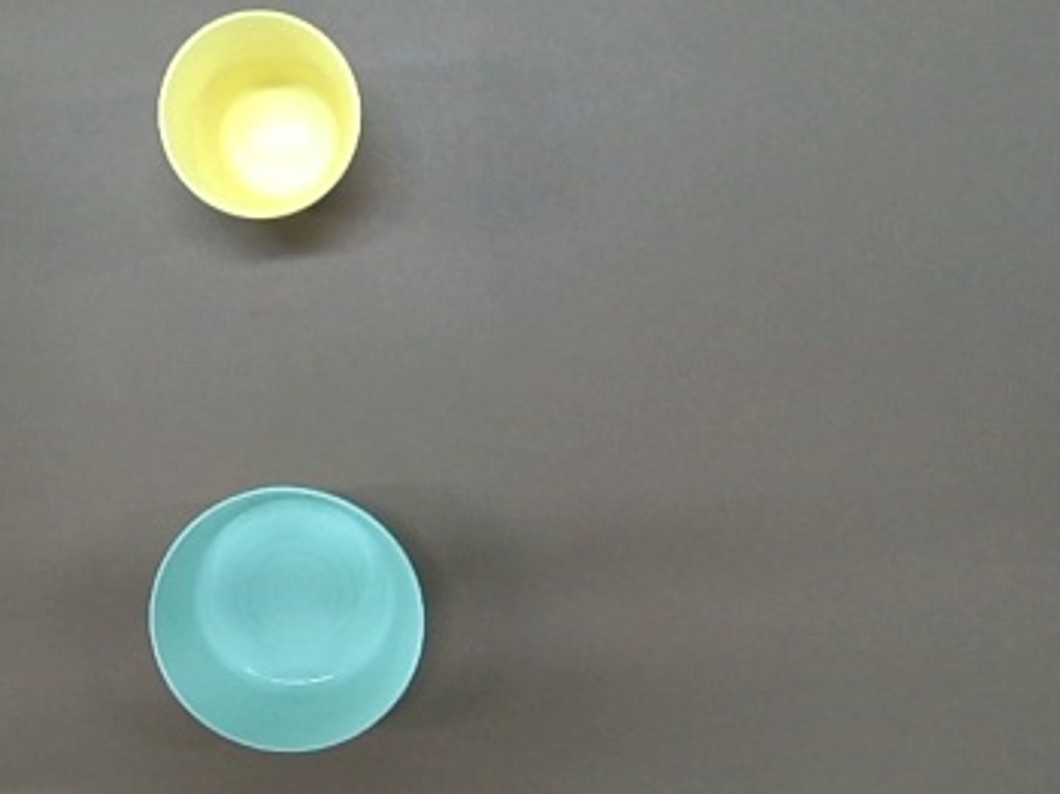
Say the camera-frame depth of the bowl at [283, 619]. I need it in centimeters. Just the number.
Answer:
55.3
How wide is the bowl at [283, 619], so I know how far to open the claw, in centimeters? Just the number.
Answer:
12.3
